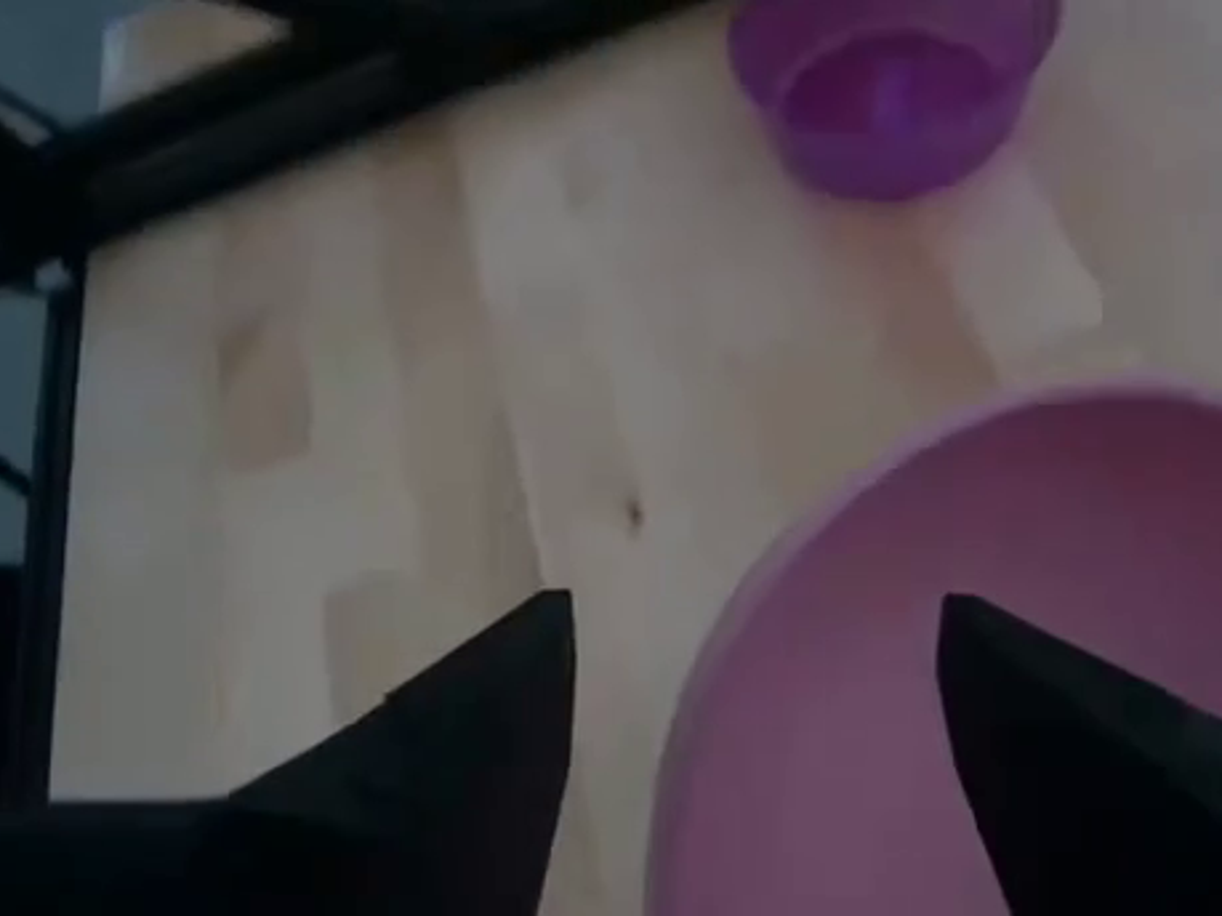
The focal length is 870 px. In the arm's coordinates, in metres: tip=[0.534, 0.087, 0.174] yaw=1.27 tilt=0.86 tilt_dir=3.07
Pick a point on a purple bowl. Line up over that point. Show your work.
Purple bowl: at (890, 81)
Where the gripper would land: (843, 797)
Offset right in the picture ≈ 0.045 m
Offset up in the picture ≈ 0.279 m
Picture right, in the arm's axes = (cos(yaw), sin(yaw)) = (cos(1.27), sin(1.27)) = (0.296, 0.955)
Picture up, in the arm's axes = (-sin(yaw), cos(yaw)) = (-0.955, 0.296)
Move = offset right · picture right + offset up · picture up = 0.045 · (0.296, 0.955) + 0.279 · (-0.955, 0.296) = (-0.253, 0.126) m
Goal = tip + move = (0.534, 0.087) + (-0.253, 0.126) = (0.281, 0.213) m
Distance to move = √((-0.253)² + 0.126²) = 0.283 m
Lined up before moving (within 0.02 m)? 0.283 ≥ 0.02, so no
